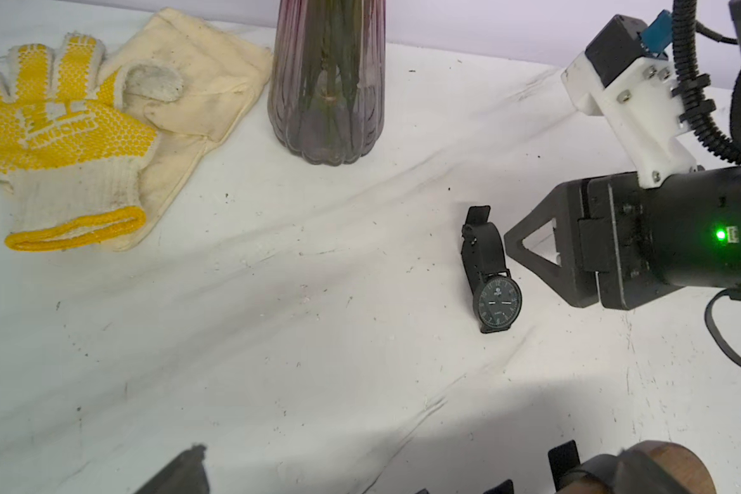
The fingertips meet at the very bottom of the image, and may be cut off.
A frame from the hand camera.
To bring the jaws onto the cream cloth @ (208, 83) vertically in the wrist view, the gripper should travel 1.0 inches up.
In the pointing direction, the distance still to close between the jaws and the cream cloth @ (208, 83) is 13.7 inches.
For alignment with the cream cloth @ (208, 83), the direction of travel is left.
